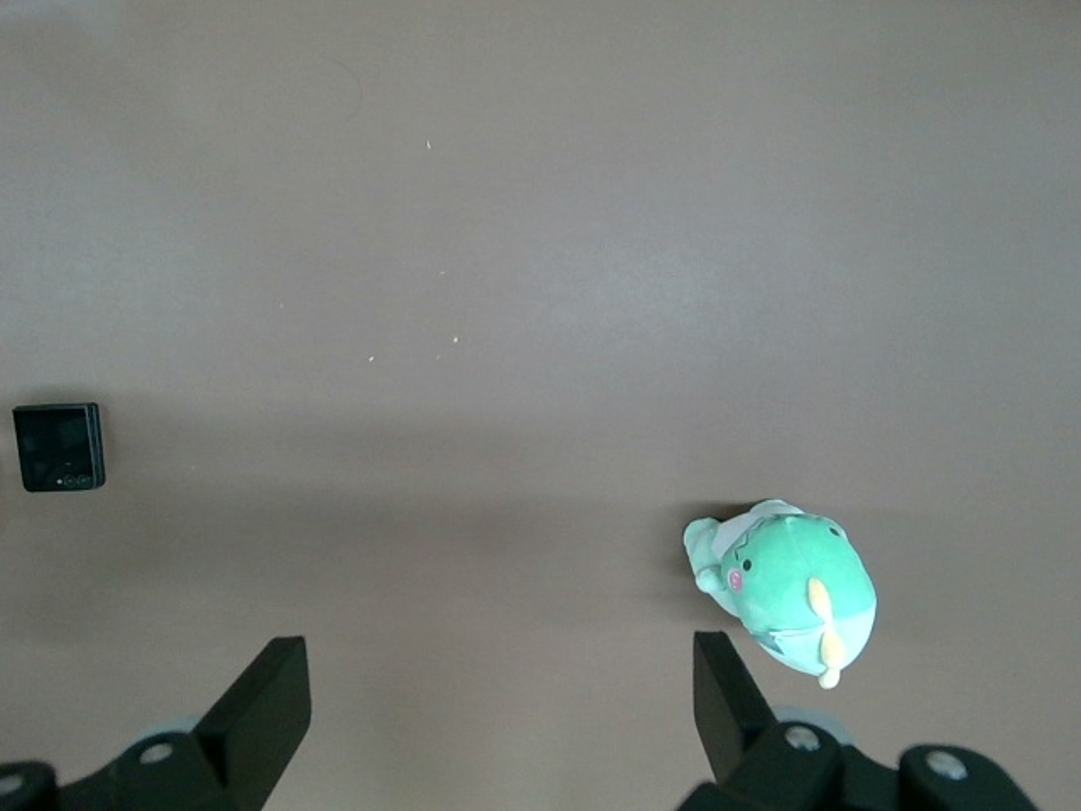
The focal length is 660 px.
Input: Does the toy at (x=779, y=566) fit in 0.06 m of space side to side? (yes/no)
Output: no
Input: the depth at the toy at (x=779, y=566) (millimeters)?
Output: The depth is 452 mm.
